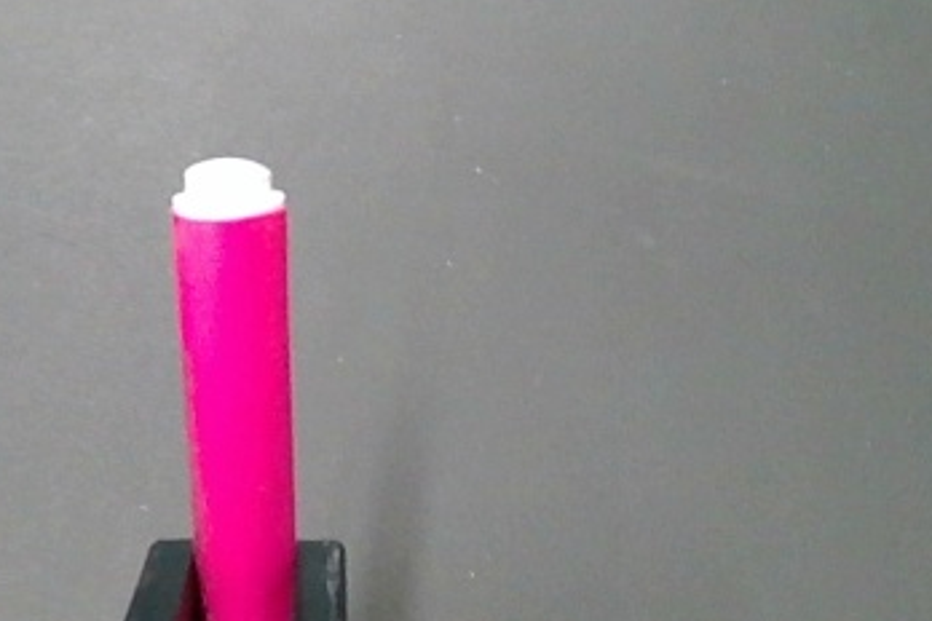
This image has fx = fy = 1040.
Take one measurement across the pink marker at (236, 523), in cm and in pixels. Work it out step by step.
True size ≈ 1.4 cm
Edge pixels: (194, 526), (293, 520)
Size in pixels = √((293 − 194)² + (526 − 520)²) = 99 px
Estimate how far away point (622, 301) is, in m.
0.39
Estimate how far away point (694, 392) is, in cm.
36.7
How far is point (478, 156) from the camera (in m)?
0.42
